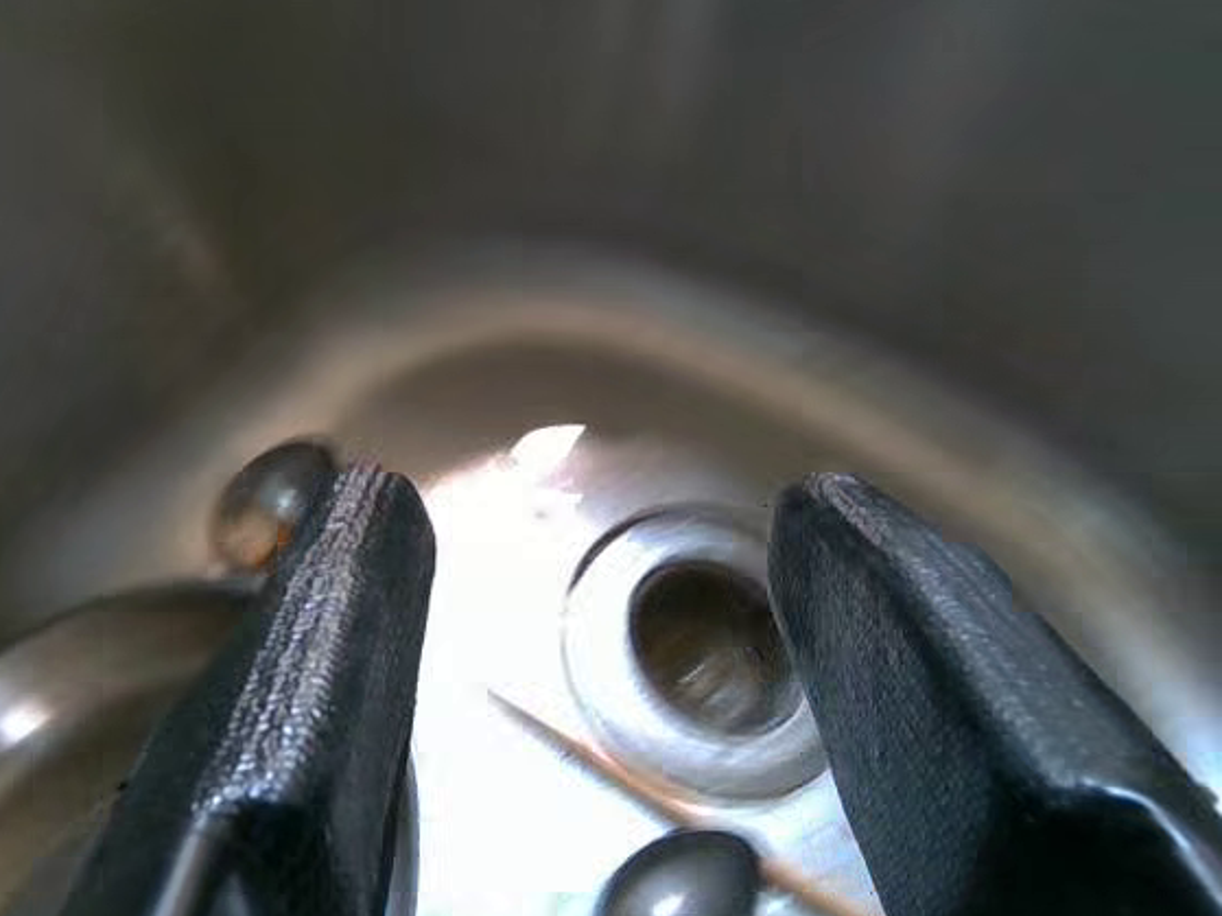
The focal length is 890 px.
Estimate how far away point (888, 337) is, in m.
0.343
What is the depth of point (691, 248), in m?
0.352
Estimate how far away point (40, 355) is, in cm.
24.0
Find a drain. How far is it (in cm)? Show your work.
Location: (685, 687)
Edge pixels: (640, 518), (718, 796)
Apparent size = √((718 - 640)² + (796 - 518)²) = 289 px
Real size ≈ 9.9 cm
Distance from the camera = focal length · real size / apparent size = 890 · 9.9 / 289 = 30.5 cm
